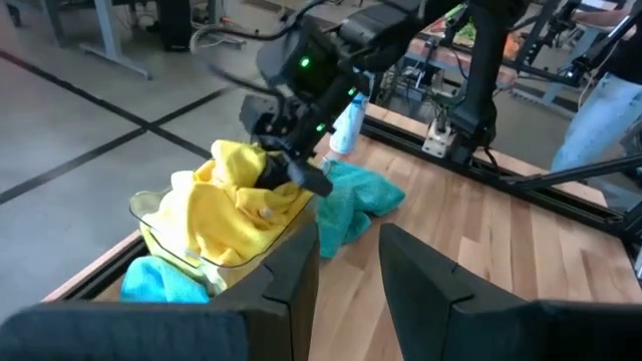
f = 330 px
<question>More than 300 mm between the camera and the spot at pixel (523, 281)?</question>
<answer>Yes</answer>
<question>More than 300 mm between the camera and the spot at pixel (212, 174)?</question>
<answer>Yes</answer>
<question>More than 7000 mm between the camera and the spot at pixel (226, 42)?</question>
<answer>No</answer>
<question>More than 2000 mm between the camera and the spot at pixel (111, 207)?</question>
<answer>No</answer>
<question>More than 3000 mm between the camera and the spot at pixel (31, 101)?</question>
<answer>No</answer>
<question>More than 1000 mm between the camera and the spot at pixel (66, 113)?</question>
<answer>Yes</answer>
